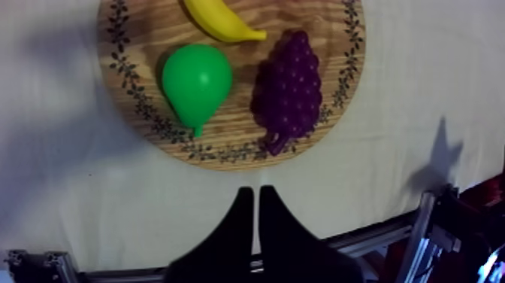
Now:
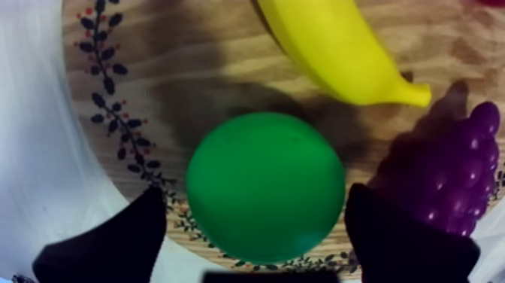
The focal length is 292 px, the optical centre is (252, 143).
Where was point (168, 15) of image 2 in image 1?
[150, 16]
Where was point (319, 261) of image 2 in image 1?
[240, 149]
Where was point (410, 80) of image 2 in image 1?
[256, 31]
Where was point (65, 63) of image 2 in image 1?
[98, 39]
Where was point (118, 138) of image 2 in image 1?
[123, 76]
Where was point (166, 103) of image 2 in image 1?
[148, 55]
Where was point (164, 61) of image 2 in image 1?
[148, 35]
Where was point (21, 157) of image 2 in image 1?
[53, 102]
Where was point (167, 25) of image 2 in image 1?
[150, 20]
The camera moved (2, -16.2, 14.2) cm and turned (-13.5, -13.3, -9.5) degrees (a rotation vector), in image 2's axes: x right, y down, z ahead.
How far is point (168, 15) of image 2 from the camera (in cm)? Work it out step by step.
In image 1: (150, 16)
Lens distortion: too large to triangulate
Estimated depth: about 12.3 cm
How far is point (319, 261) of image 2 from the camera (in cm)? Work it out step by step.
In image 1: (240, 149)
Lens distortion: too large to triangulate
Estimated depth: about 20.7 cm
